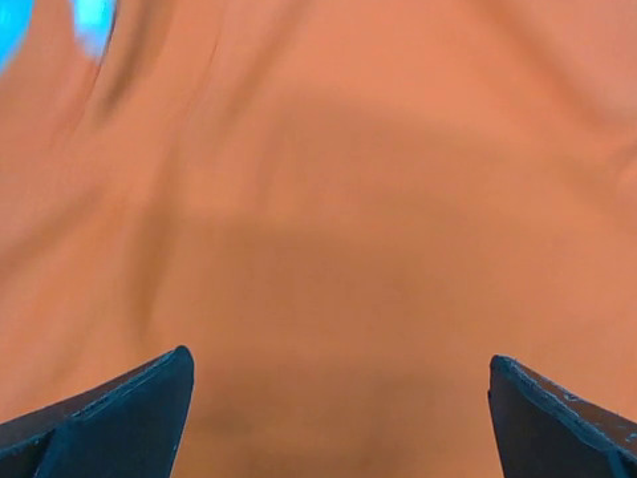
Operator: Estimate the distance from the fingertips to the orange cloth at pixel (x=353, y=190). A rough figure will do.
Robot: 0.13 m
